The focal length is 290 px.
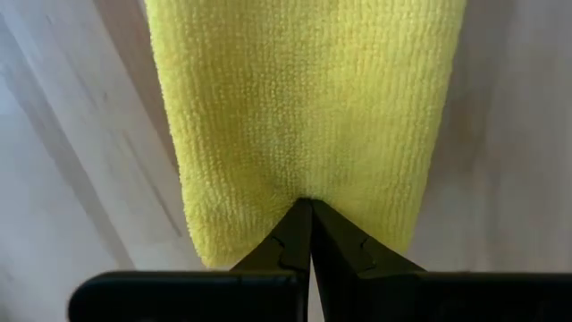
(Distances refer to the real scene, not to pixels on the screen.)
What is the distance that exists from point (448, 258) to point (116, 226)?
131 mm

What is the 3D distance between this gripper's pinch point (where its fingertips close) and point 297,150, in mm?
30

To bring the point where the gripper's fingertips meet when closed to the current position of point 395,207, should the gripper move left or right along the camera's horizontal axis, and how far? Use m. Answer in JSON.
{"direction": "right", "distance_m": 0.025}

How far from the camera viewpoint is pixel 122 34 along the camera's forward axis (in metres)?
0.09

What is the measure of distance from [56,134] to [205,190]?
55mm

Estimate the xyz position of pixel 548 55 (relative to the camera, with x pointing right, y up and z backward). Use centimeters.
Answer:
(7.8, 3.2, -8.5)

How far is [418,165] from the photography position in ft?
0.29

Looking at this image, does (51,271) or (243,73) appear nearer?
(243,73)

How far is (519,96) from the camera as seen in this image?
3.55 inches

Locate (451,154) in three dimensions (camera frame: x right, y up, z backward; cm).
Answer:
(5.6, 0.3, -9.8)

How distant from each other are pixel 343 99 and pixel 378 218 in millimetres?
41

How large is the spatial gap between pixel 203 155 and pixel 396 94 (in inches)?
2.37

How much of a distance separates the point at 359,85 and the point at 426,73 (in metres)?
0.02

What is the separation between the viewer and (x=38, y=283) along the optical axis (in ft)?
0.40

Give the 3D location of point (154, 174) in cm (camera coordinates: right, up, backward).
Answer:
(-4.8, -0.4, -10.2)

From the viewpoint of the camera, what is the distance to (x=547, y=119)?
0.304ft

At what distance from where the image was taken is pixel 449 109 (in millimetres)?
92

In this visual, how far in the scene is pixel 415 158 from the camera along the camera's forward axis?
0.290ft

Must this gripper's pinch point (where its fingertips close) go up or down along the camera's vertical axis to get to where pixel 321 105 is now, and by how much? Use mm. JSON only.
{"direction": "up", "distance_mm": 37}

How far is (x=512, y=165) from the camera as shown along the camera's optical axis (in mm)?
99

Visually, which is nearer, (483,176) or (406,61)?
(406,61)

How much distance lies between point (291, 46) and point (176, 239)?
0.08 meters

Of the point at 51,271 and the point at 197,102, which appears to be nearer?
the point at 197,102

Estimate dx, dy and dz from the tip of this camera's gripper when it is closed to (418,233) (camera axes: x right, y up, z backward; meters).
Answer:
(0.040, -0.008, -0.001)

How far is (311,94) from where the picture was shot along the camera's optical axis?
0.285 ft
